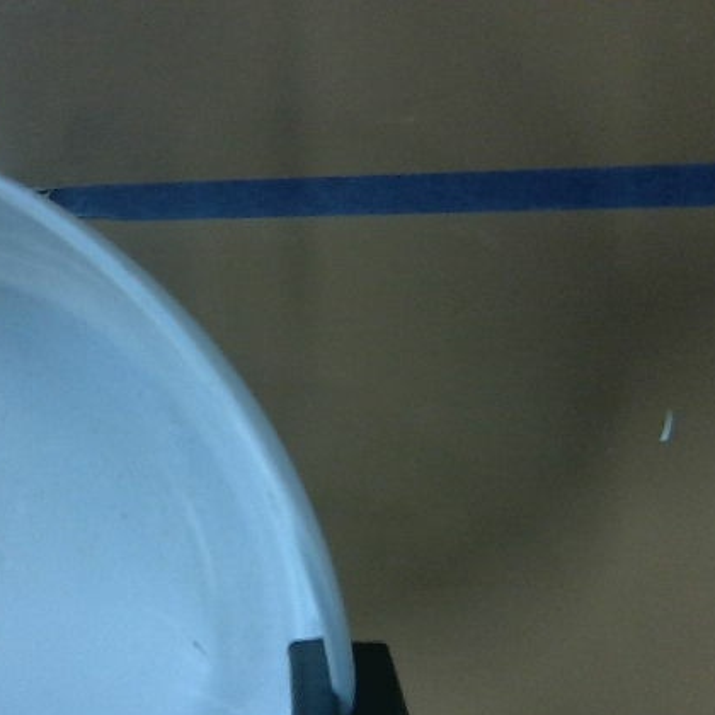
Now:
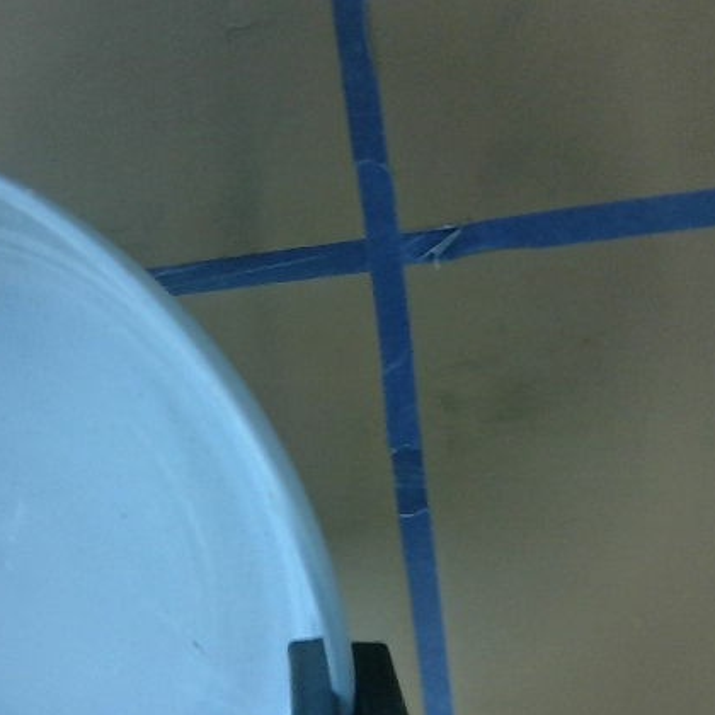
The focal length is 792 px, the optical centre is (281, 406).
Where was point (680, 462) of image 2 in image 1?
hidden
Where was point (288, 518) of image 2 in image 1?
moved
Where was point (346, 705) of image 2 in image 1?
on the gripper
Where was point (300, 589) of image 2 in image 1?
moved
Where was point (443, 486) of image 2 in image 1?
hidden
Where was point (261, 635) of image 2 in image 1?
moved
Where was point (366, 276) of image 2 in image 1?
out of view
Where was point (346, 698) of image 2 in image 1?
on the gripper
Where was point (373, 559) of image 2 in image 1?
out of view
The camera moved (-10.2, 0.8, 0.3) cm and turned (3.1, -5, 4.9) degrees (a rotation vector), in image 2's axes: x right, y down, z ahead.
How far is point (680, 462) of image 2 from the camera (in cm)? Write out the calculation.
In image 1: hidden, so can't triangulate
Depth ≈ 22.8 cm
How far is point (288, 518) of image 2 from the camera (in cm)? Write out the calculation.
In image 1: it moved, so can't triangulate
Depth ≈ 15.0 cm
